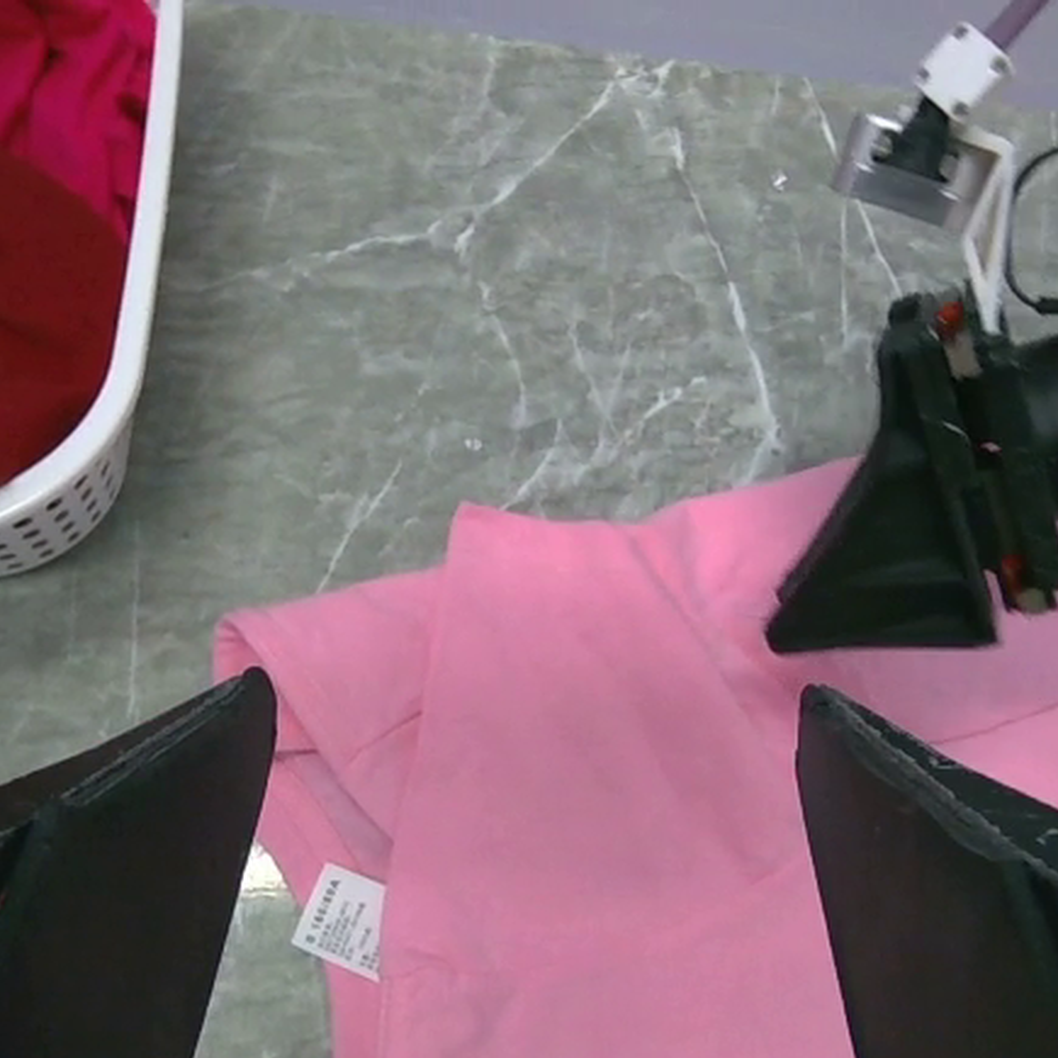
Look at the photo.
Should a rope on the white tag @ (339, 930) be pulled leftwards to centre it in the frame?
no
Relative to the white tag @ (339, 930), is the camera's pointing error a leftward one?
no
